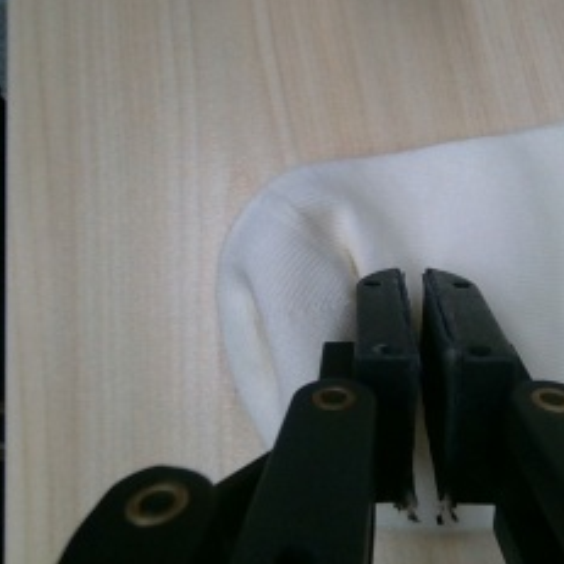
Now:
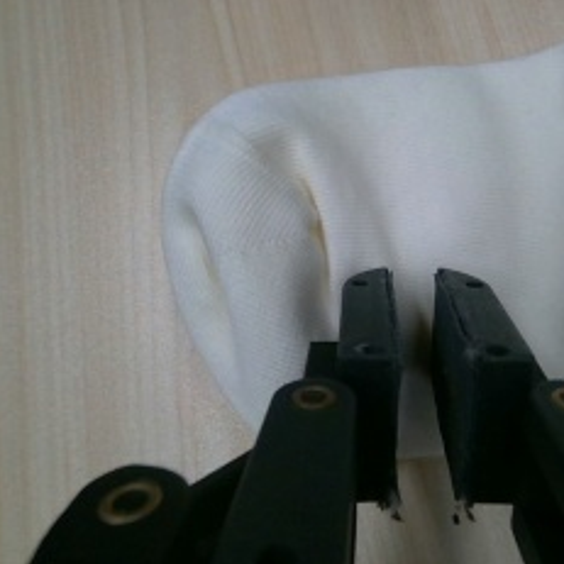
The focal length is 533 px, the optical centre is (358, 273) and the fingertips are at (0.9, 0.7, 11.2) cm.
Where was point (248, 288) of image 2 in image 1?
[293, 349]
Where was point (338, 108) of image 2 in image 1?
[383, 185]
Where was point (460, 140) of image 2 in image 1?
[503, 206]
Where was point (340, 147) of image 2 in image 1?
[384, 220]
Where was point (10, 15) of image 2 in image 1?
[71, 60]
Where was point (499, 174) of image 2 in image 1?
[541, 242]
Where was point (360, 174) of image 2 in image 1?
[402, 239]
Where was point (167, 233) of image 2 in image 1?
[221, 295]
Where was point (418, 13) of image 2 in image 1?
[465, 68]
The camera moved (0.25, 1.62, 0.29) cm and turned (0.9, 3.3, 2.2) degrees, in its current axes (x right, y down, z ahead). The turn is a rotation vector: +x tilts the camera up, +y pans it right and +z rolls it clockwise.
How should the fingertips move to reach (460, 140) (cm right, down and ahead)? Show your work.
In image 1: (503, 206)
Lens distortion: small
With the camera's turn undone = (503, 206) rotated by (-0.9, -3.3, -2.2) degrees = (468, 211)
Shift in y = 211 - 140 = 71 px
Pixels from centre = 211 - 273 = -62 px
Depth = (focal length * move down - pixels from centre * move ahead) / shift = (533 * 1.62 - (-62) * 0.29) / 71 = (863.46 - (-17.98)) / 71 = 881.44 / 71 = 12.4 cm
Right of the camera = (x - centre x) * depth / focal length = (460 - 358) * 12.4 / 533 = 2.4 cm
Down from the camera = (y - centre y) * depth / focal length = (140 - 273) * 12.4 / 533 = -3.1 cm
Offset = (right, down, depth) - fingertips = (2.4, -3.1, 12.4) - (0.9, 0.7, 11.2) = (1.5, -3.8, 1.2) cm
Between the fingers? no
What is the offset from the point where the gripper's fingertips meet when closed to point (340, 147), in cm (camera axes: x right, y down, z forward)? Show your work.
In image 1: (384, 220)
Lens distortion: small
With the camera's turn undone = (384, 220) rotated by (-0.9, -3.3, -2.2) degrees = (351, 228)
Shift in y = 228 - 147 = 81 px
Pixels from centre = 228 - 273 = -45 px
Depth = (focal length * move down - pixels from centre * move ahead) / shift = (533 * 1.62 - (-45) * 0.29) / 81 = (863.46 - (-13.05)) / 81 = 876.51 / 81 = 10.8 cm
Right of the camera = (x - centre x) * depth / focal length = (340 - 358) * 10.8 / 533 = -0.4 cm
Down from the camera = (y - centre y) * depth / focal length = (147 - 273) * 10.8 / 533 = -2.6 cm
Offset = (right, down, depth) - fingertips = (-0.4, -2.6, 10.8) - (0.9, 0.7, 11.2) = (-1.3, -3.3, -0.4) cm
Between the fingers? no
